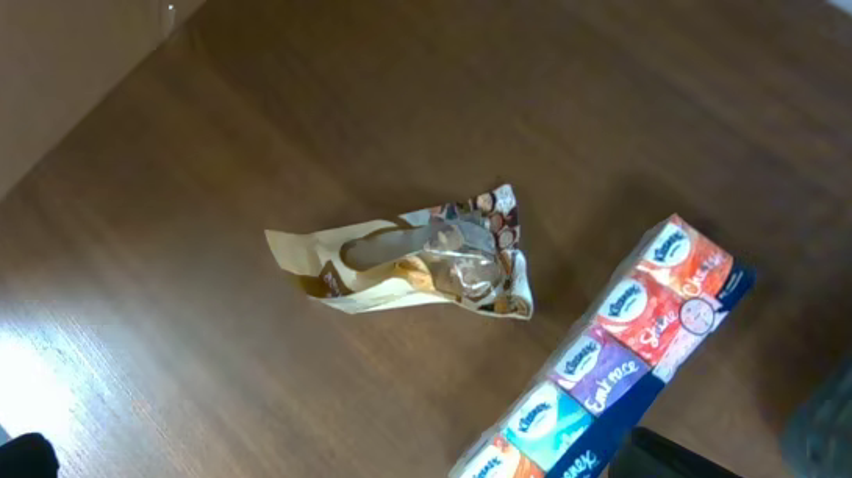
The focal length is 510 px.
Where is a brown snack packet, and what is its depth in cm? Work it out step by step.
Pixel: (438, 255)
Endpoints: (307, 292), (521, 250)
Apparent span = √((521 - 307)² + (292 - 250)²) = 218 px
Physical span ≈ 17.5 cm
Depth = focal length × physical span / apparent span = 510 × 17.5 / 218 = 40.9 cm
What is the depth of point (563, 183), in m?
0.45
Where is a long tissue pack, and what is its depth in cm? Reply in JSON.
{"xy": [524, 475], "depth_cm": 35.8}
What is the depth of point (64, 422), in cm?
45.9
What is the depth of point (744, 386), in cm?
41.0
